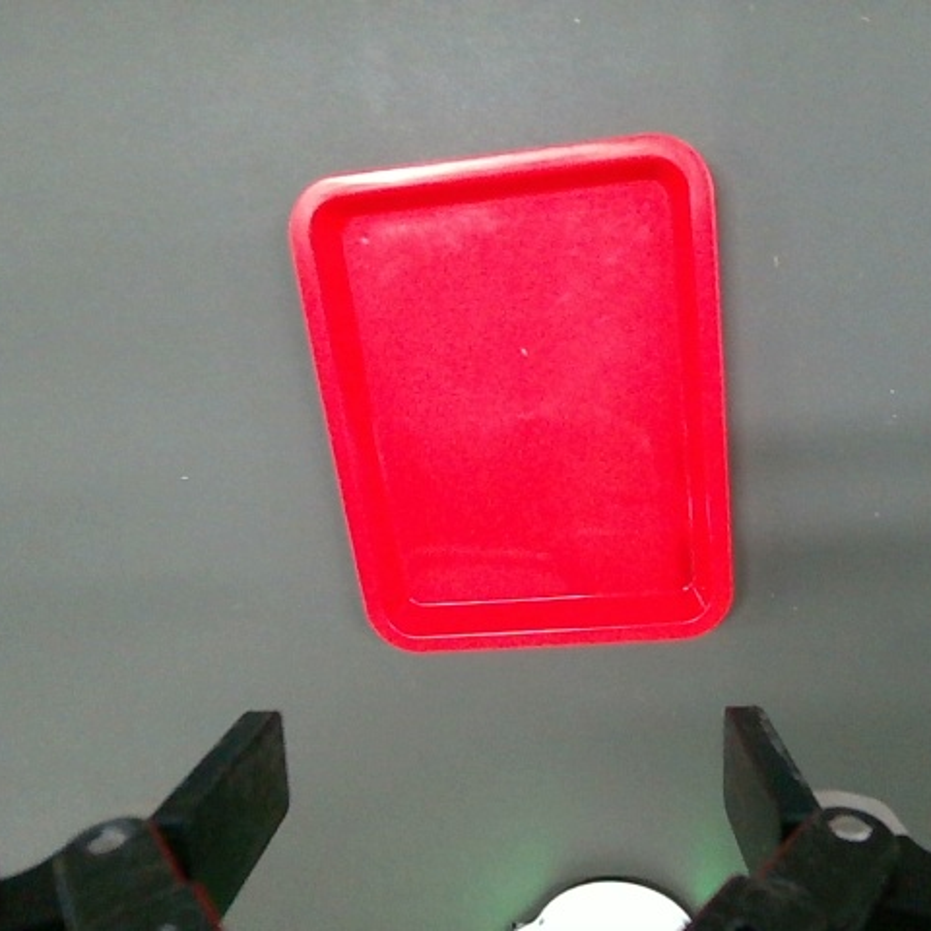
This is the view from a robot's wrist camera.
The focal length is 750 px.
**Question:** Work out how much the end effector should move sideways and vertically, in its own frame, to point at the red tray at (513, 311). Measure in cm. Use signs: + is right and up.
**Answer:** -1.8, 14.0

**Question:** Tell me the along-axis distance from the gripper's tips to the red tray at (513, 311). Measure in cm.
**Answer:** 35.1

